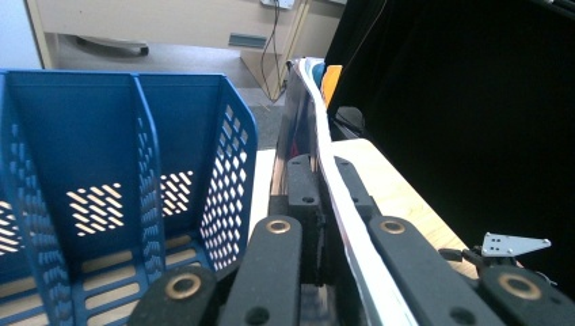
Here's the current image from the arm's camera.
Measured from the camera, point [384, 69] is 170.0 centimeters away.
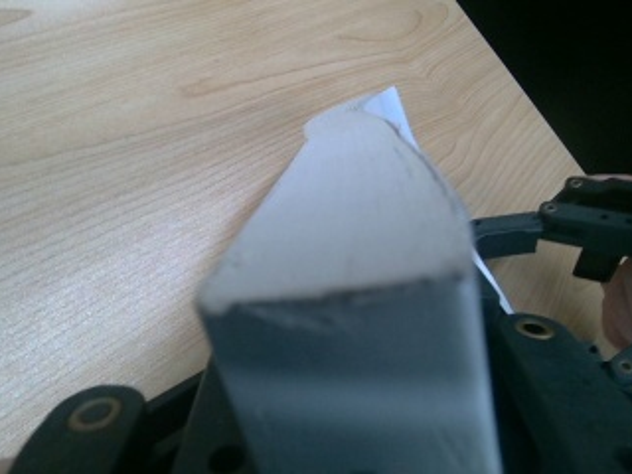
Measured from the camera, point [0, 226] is 14.0 centimeters away.
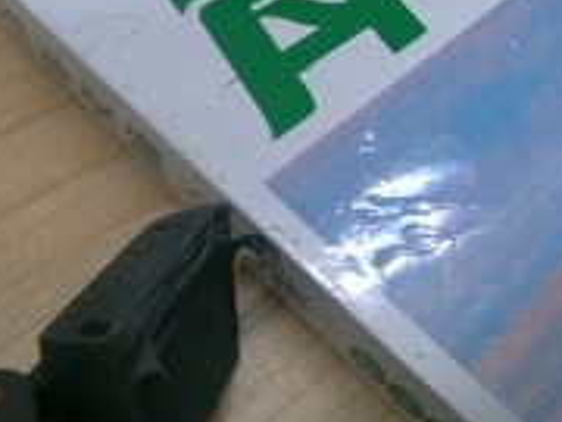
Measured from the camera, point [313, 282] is 9.7 centimeters away.
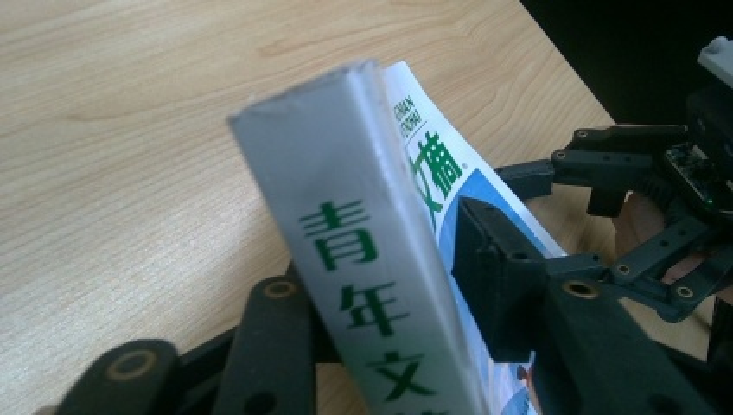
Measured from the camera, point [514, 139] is 27.4 centimeters away.
